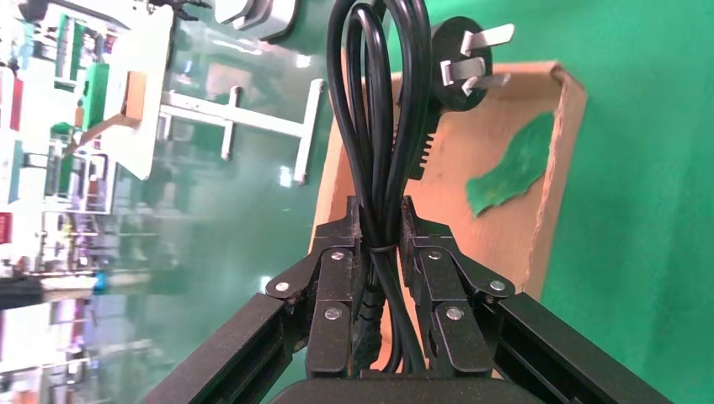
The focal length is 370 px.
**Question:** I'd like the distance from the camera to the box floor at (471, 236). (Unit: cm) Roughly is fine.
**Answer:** ~27 centimeters

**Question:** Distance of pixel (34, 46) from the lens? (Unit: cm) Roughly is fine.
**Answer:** ~241 centimeters

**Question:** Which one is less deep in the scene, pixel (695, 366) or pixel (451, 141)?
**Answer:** pixel (695, 366)

